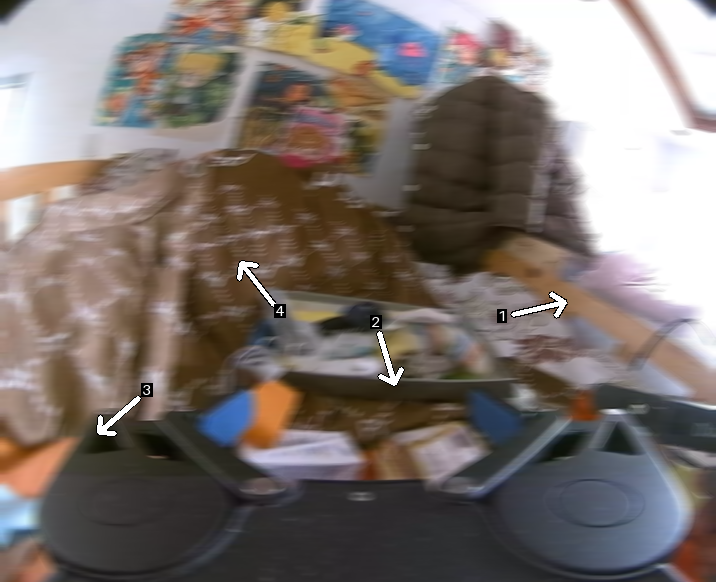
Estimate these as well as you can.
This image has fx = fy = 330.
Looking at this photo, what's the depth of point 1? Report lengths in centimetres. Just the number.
65.1
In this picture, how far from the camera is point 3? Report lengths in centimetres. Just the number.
6.8
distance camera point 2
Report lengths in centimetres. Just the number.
39.7
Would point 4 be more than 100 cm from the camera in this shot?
No.
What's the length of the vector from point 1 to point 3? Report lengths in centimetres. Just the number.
78.6
